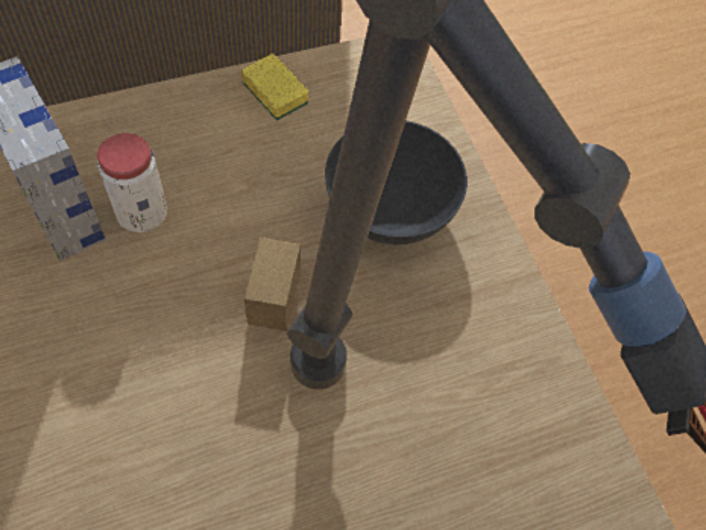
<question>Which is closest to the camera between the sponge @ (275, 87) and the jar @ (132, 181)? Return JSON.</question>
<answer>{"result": "jar"}</answer>
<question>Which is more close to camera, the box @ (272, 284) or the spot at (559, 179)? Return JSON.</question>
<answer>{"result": "spot at (559, 179)"}</answer>
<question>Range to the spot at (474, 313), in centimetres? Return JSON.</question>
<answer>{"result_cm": 105.0}</answer>
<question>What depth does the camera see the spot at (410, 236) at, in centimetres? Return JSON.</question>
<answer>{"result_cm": 101.1}</answer>
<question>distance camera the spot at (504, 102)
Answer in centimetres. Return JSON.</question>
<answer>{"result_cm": 49.2}</answer>
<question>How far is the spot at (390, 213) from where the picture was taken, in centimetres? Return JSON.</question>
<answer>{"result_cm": 111.3}</answer>
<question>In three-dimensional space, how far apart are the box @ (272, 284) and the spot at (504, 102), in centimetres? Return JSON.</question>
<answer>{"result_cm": 53.3}</answer>
